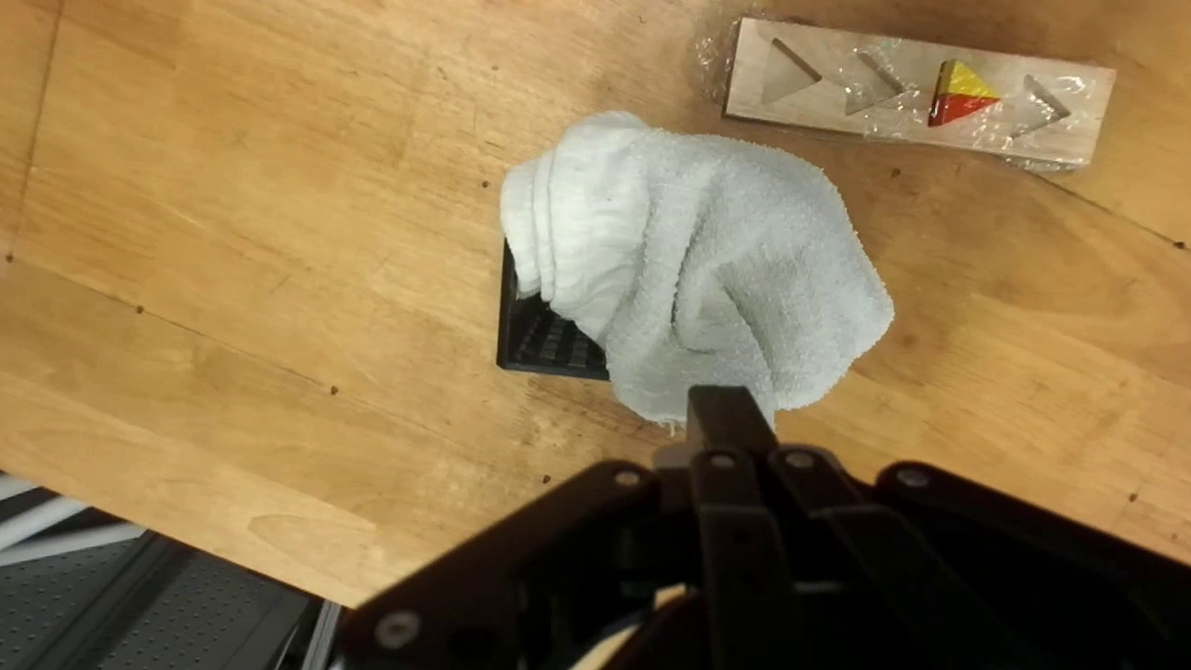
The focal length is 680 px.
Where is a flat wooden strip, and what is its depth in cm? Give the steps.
Position in the image: (916, 114)
Opposite edges: (733, 66), (1102, 118)
Apparent size = sqrt((1102 - 733)^2 + (118 - 66)^2) = 373 px
Physical size: about 21.4 cm
Depth = focal length * physical size / apparent size = 680 * 21.4 / 373 = 39.0 cm
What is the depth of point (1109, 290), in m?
0.428
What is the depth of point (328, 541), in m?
0.475
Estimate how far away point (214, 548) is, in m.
0.478
